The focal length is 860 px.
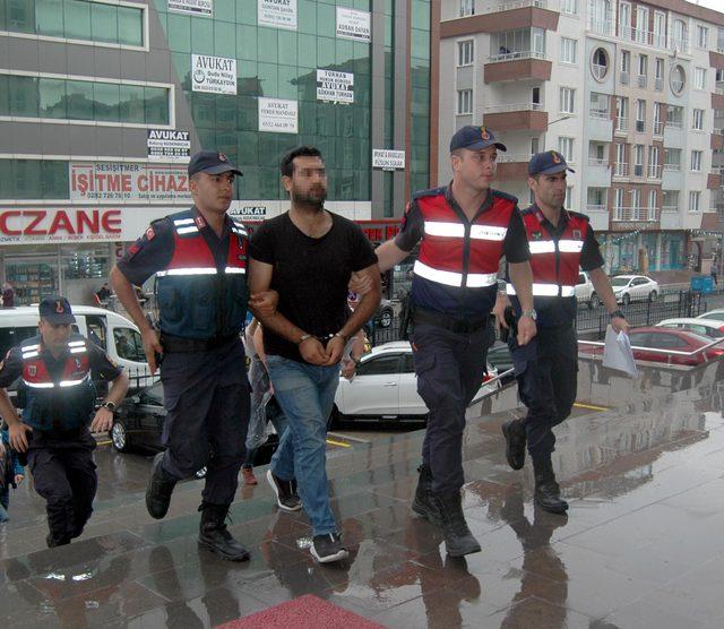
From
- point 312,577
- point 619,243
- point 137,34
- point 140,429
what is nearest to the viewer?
point 312,577

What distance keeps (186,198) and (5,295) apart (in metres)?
10.0

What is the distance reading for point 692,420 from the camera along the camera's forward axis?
7.50 meters

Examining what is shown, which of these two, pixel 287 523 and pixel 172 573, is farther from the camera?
pixel 287 523

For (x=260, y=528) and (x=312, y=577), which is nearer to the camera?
(x=312, y=577)

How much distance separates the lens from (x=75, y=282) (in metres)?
34.8

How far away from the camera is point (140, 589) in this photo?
3914 mm

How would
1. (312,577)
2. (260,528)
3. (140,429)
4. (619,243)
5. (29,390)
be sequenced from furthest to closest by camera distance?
(619,243) → (140,429) → (29,390) → (260,528) → (312,577)

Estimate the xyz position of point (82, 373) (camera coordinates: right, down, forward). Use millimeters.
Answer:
(-1980, 420, 6094)

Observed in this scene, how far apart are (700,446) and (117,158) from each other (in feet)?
104

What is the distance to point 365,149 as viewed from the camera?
137ft

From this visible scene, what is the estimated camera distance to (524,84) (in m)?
49.9

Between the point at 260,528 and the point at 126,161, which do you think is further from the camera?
the point at 126,161

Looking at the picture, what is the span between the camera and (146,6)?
113 ft

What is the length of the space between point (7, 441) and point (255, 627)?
3814 mm

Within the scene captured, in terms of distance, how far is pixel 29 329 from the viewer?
52.9 ft

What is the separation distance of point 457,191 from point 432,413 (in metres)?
1.17

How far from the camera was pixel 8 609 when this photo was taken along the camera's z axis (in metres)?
3.75

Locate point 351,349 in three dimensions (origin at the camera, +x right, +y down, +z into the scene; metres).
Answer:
(-0.06, 0.19, 4.72)

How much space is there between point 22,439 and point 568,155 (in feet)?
162

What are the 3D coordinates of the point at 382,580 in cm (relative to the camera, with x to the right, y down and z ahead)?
(10, 123, 398)

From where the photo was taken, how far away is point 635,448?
21.3 feet

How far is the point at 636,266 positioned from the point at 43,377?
185 ft
